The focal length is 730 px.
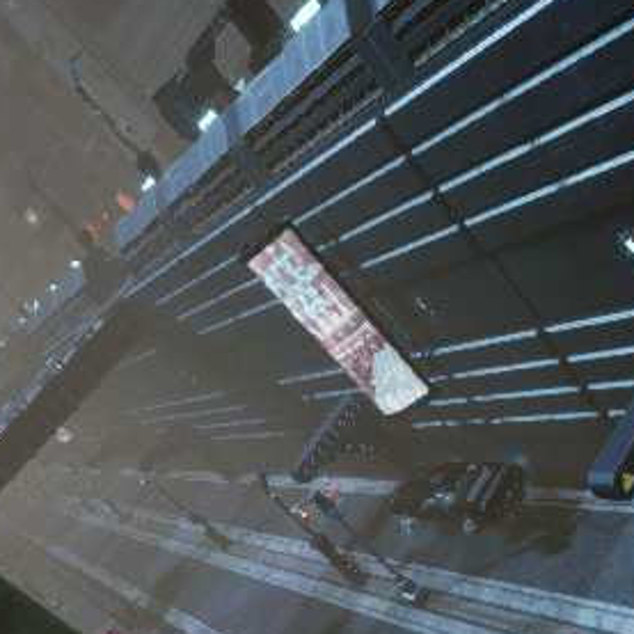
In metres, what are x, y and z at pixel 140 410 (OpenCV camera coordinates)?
(-10.77, 5.95, 44.19)

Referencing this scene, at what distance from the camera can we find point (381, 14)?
1496 centimetres

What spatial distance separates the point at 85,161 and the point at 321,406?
34.1m

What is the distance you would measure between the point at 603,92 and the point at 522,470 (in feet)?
39.2

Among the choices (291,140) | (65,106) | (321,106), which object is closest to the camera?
(321,106)

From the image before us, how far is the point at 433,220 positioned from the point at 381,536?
13.8 m

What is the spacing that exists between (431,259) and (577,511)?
341 inches

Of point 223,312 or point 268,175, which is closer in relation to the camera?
point 268,175

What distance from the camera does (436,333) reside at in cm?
2026

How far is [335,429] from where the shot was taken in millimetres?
24482

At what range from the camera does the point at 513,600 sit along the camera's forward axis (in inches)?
755

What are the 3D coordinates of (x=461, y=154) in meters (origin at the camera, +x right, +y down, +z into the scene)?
(2.78, -2.97, 15.20)

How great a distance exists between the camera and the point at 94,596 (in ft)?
135

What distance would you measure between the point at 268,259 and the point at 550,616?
12.7 metres

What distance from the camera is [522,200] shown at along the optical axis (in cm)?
1509

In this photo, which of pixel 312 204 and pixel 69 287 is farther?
pixel 69 287

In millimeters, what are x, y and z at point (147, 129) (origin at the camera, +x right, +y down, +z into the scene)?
(-10109, -10579, 46406)

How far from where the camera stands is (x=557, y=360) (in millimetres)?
17736

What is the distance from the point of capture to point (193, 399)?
3654 cm

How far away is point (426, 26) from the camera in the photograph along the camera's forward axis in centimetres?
1434

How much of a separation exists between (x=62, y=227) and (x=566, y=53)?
5114 cm

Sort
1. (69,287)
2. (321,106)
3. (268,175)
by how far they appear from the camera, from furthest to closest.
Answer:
(69,287)
(268,175)
(321,106)
